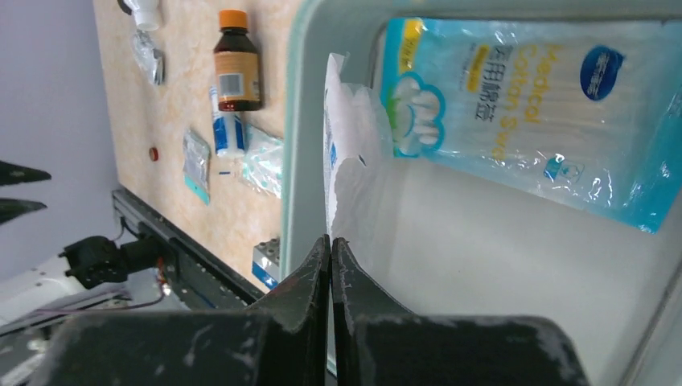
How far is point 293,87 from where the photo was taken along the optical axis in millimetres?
223

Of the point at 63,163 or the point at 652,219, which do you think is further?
the point at 63,163

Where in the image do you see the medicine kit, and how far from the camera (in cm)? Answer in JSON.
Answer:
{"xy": [291, 120], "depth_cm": 23.1}

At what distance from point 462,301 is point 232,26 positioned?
33.1cm

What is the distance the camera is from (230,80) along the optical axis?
0.352 meters

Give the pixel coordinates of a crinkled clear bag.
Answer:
[262,162]

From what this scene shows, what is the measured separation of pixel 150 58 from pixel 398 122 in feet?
1.613

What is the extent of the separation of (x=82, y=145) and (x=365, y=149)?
940 millimetres

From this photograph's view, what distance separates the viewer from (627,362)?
0.626ft

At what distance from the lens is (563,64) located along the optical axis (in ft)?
0.551

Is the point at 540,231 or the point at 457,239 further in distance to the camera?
the point at 457,239

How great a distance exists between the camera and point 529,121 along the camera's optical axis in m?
0.183

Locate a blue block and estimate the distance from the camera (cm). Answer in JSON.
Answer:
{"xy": [265, 261], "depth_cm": 38.6}

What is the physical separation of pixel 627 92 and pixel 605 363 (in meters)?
0.157

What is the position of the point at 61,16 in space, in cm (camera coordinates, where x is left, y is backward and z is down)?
(60.4, -74.3, -38.6)

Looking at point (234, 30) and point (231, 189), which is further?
point (231, 189)

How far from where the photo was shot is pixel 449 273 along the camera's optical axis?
10.23 inches

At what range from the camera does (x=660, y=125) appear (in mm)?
153

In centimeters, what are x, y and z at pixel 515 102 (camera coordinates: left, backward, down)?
(-9.3, -18.5, -5.0)

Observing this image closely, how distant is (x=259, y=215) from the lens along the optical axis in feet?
1.429

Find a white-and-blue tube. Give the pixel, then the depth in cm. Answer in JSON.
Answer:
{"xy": [228, 129], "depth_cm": 39.4}

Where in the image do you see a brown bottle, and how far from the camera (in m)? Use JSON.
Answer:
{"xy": [237, 59], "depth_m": 0.348}

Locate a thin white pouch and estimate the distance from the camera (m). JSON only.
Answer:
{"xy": [347, 162], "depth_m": 0.138}
